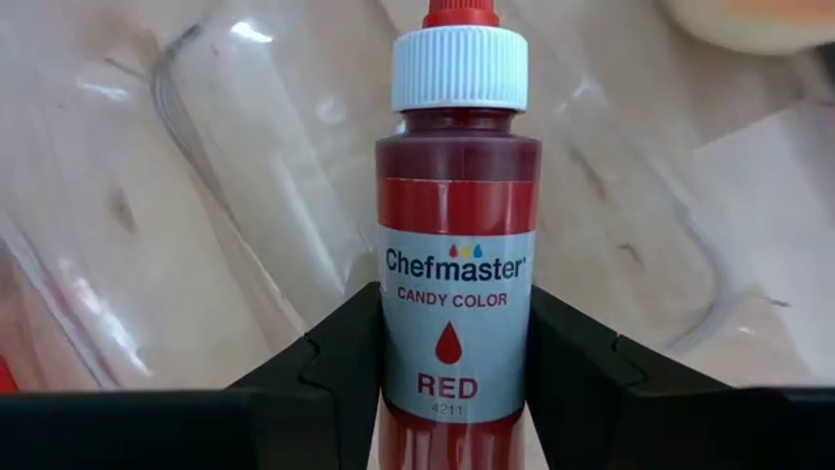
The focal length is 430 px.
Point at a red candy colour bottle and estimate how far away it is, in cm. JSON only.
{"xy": [457, 167], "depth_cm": 8.6}
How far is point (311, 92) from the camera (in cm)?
18.1
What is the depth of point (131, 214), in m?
0.19
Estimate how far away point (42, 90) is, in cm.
19.7
